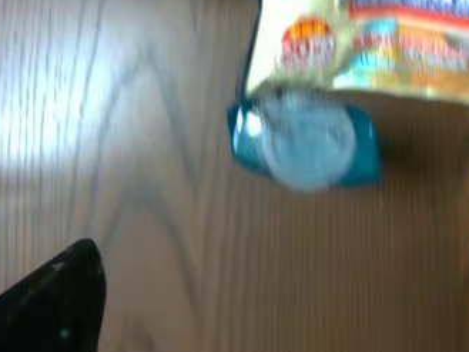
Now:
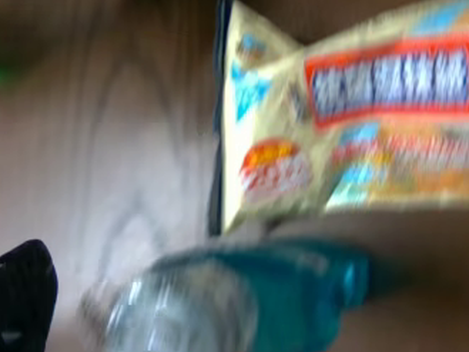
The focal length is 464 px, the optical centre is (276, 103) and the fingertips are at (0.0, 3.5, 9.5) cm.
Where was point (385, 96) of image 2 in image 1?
out of view
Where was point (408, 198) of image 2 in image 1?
[404, 87]
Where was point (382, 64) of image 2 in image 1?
out of view
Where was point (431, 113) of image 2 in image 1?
[445, 21]
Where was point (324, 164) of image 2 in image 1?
[346, 48]
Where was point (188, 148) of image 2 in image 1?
[206, 15]
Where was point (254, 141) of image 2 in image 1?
[299, 16]
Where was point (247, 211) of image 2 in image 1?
[277, 77]
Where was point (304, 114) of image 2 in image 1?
[344, 1]
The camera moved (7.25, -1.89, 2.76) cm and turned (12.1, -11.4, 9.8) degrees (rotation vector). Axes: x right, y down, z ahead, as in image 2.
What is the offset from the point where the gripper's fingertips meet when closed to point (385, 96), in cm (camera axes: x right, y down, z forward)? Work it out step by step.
Same point in image 1: out of view, so can't triangulate
Depth by eye ≈ 23.4 cm
Right of the camera = (x - centre x) × depth / focal length = (385 - 276) × 23.4 / 464 = 5.5 cm
Down from the camera = (y - centre y) × depth / focal length = (96 - 103) × 23.4 / 464 = -0.4 cm
From the fingertips = (right, down, depth) - fingertips = (5.5, -0.4, 23.4) - (0.0, 3.5, 9.5) = (5.5, -3.9, 13.9) cm
Between the fingers? no
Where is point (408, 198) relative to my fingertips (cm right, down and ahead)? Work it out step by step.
Same point in image 1: (404, 87)
Lens distortion: small
Corrected for the turn = (404, 87) rotated by (-12.1, 11.4, -9.8) degrees = (516, 156)
Shift in x = 516 - 408 = 108 px
Pixels from centre = 516 - 276 = 240 px
Depth = (focal length × move right - pixels from centre × move ahead) / shift = (464 × 7.25 - 240 × 2.76) / 108 = (3364 - 662.4) / 108 = 2701.6 / 108 = 25.0 cm
Right of the camera = (x - centre x) × depth / focal length = (408 - 276) × 25.0 / 464 = 7.1 cm
Down from the camera = (y - centre y) × depth / focal length = (198 - 103) × 25.0 / 464 = 5.1 cm
From the fingertips = (right, down, depth) - fingertips = (7.1, 5.1, 25.0) - (0.0, 3.5, 9.5) = (7.1, 1.6, 15.5) cm
Between the fingers? no
